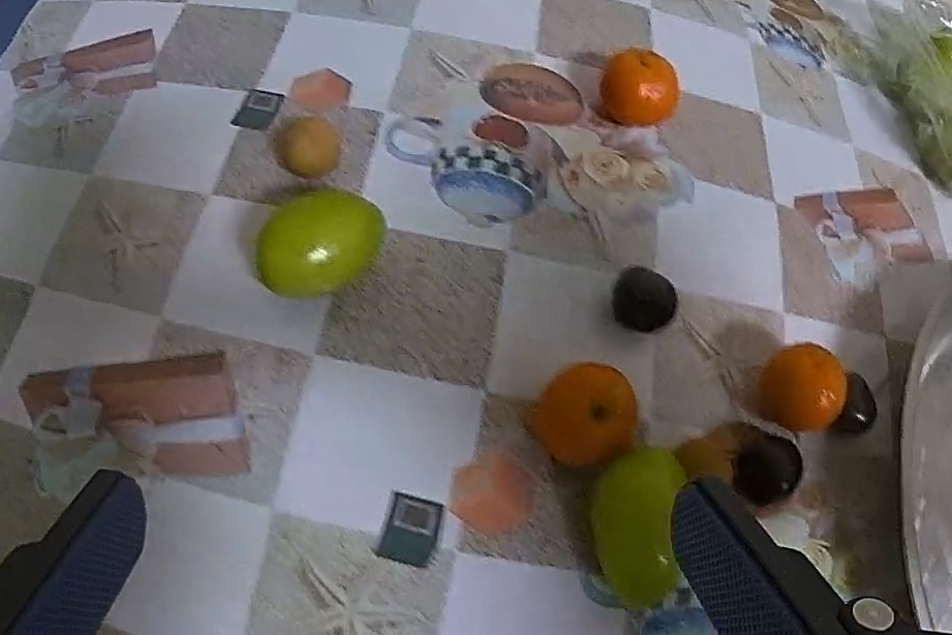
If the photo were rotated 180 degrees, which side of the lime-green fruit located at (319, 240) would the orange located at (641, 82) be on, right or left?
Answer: Left.
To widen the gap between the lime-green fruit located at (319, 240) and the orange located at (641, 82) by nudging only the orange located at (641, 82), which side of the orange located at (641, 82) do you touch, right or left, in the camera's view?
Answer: Left.
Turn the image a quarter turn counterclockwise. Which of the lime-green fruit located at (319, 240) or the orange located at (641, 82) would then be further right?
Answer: The lime-green fruit.
